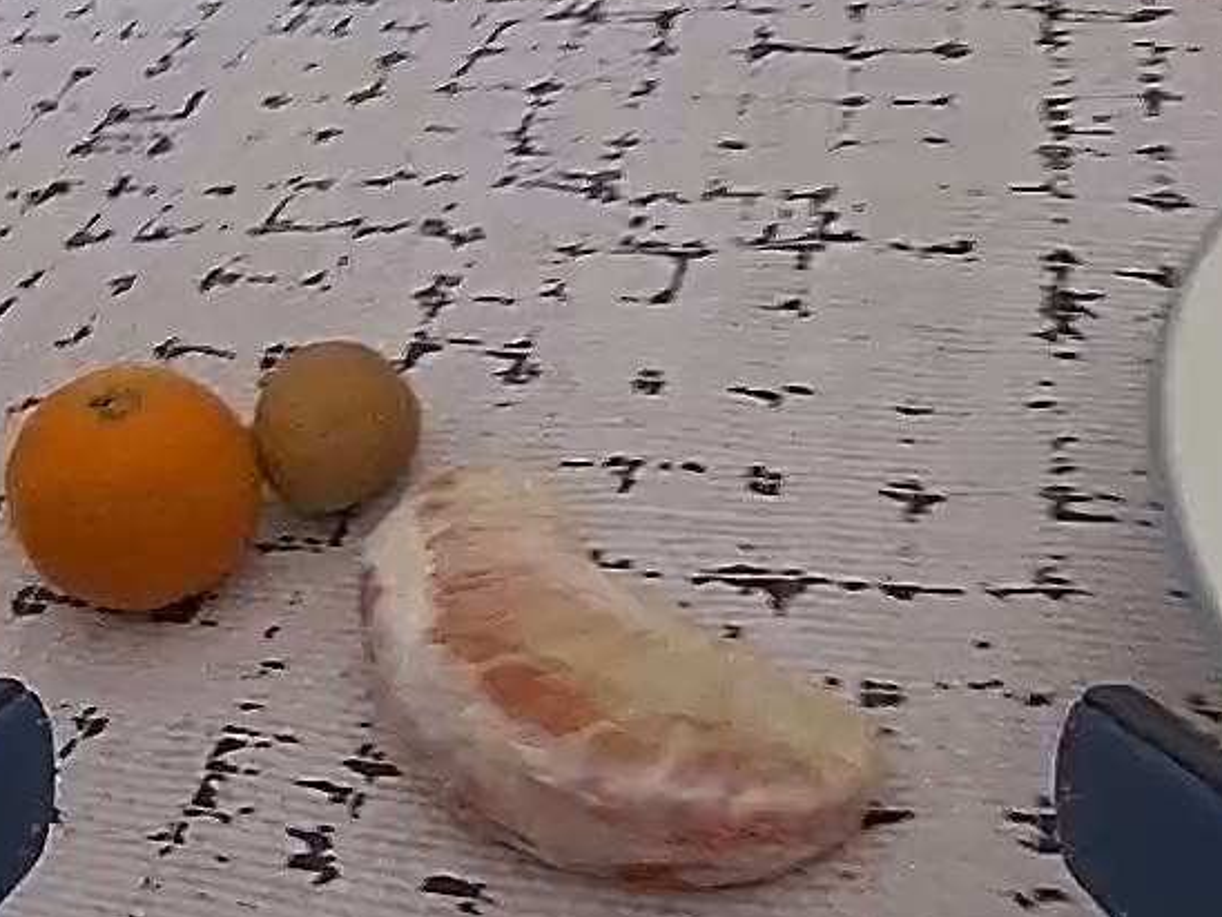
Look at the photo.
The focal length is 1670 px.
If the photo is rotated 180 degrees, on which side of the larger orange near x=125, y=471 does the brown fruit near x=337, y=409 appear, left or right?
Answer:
Left.
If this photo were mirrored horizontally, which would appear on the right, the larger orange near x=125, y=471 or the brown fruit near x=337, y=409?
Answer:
The larger orange.
